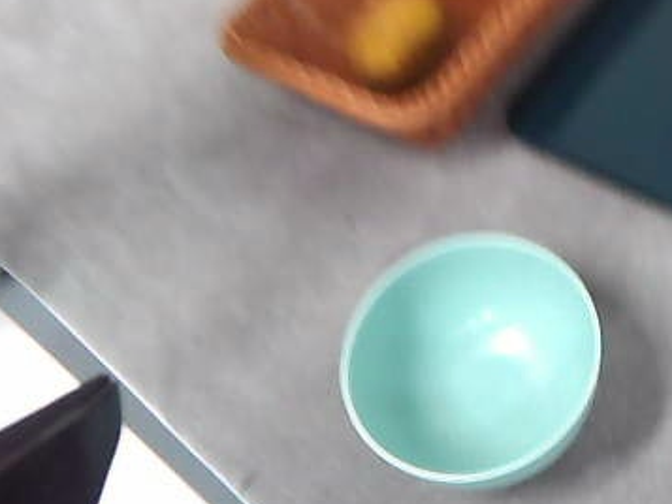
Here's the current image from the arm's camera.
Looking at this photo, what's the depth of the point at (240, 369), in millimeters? 489 mm
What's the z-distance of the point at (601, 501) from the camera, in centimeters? 37.6 cm
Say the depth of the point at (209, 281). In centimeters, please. 53.2 cm
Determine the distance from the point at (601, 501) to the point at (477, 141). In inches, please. 9.0 in
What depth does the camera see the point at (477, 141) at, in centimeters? 51.5 cm
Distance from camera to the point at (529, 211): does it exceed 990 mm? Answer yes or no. no
